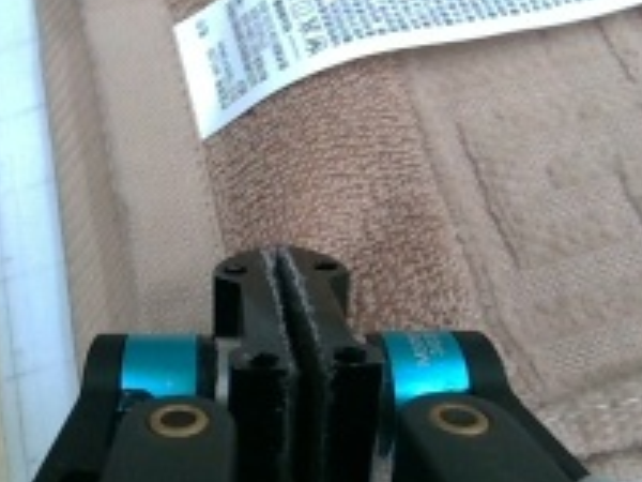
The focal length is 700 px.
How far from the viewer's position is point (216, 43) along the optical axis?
0.506 ft

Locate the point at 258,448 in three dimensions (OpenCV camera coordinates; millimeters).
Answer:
(-7, 24, 80)

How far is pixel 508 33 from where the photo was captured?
0.509ft

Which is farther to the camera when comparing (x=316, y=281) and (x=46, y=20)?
(x=46, y=20)

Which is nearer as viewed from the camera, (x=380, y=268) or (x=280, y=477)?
(x=280, y=477)

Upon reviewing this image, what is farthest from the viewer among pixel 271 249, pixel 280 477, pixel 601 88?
pixel 601 88

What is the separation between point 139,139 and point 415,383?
0.084 m

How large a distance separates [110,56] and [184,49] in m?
0.016

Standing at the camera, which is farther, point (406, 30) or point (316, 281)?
point (406, 30)

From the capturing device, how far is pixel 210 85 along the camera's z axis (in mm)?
149

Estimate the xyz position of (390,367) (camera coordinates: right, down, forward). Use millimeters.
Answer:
(8, 15, 85)

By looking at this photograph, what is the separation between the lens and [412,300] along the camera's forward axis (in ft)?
0.424

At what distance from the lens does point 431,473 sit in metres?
0.067

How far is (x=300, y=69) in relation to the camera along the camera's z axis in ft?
0.485

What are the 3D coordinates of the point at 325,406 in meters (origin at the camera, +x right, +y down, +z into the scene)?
(0.000, 0.019, 0.080)

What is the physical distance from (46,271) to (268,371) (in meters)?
0.066

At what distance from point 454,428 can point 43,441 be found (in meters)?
0.072

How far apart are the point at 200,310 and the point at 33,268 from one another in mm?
39

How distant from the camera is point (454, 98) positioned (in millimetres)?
148

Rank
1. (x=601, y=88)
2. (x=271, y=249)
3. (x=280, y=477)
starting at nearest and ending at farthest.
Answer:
(x=280, y=477)
(x=271, y=249)
(x=601, y=88)

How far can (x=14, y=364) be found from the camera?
4.61 inches

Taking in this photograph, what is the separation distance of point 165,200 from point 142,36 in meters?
0.044

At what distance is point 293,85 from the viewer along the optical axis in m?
0.147
